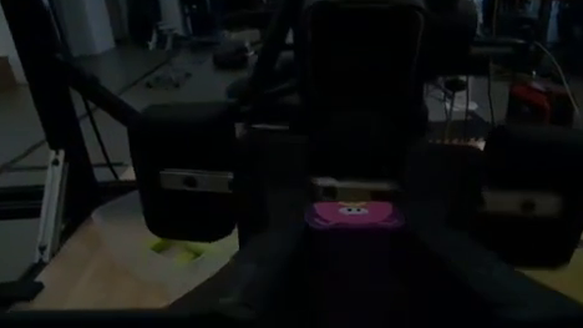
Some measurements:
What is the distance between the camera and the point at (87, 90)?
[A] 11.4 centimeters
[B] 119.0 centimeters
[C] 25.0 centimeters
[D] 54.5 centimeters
D

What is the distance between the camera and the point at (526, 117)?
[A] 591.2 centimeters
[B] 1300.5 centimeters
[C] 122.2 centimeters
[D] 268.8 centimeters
D

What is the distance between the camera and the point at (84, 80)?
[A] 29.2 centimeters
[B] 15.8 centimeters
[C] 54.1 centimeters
C

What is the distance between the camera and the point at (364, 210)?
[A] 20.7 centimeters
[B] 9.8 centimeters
B

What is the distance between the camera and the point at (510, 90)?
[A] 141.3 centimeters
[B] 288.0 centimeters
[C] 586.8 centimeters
B

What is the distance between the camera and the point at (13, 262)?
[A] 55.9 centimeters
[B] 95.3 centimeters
A

